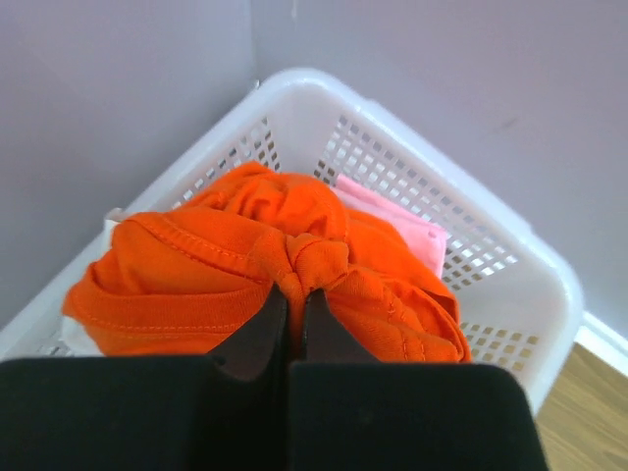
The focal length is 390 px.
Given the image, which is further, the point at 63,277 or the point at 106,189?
the point at 106,189

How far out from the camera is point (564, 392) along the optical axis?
0.344 meters

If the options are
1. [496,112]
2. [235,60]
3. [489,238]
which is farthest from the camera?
[235,60]

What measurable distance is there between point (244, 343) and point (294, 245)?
0.192 ft

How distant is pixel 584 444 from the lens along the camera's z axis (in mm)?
336

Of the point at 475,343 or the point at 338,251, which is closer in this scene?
the point at 338,251

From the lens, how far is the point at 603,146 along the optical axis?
0.215 meters

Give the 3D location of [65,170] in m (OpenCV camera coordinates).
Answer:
(-0.161, -0.045, 0.244)

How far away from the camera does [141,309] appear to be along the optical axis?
0.145 metres

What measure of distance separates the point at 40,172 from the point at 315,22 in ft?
0.679

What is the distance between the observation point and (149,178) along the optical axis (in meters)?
0.335

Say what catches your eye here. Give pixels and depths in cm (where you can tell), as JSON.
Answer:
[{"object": "white cloth scrap", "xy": [69, 343]}, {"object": "pink shirt", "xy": [402, 221], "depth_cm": 28.0}, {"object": "white basket", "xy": [510, 255], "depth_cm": 26.1}, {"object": "crumpled orange-red t-shirt", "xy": [246, 266], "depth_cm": 14.7}]

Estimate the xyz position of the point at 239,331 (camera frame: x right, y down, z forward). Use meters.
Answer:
(-0.019, 0.022, 0.094)

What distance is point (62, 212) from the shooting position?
0.267m

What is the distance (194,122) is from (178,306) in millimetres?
241

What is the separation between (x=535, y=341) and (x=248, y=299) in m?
0.205

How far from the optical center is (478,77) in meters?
0.228

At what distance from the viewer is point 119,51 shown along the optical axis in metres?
0.220
